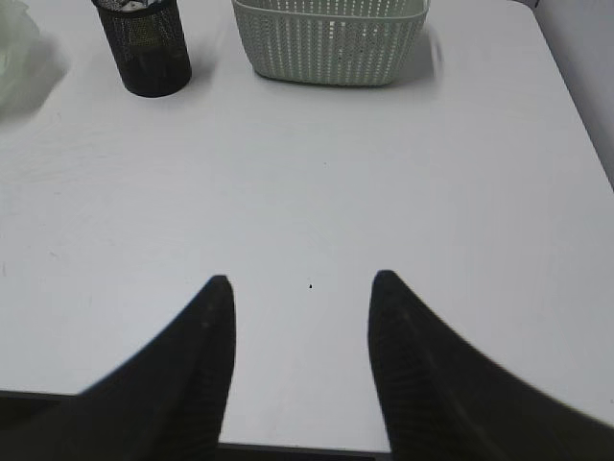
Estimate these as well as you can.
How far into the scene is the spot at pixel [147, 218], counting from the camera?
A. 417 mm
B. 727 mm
A
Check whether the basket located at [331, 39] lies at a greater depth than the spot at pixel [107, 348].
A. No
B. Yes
B
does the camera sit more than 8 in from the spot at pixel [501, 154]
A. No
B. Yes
B
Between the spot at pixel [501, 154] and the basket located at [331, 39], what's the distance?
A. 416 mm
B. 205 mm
B
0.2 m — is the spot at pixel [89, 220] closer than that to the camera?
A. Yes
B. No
B
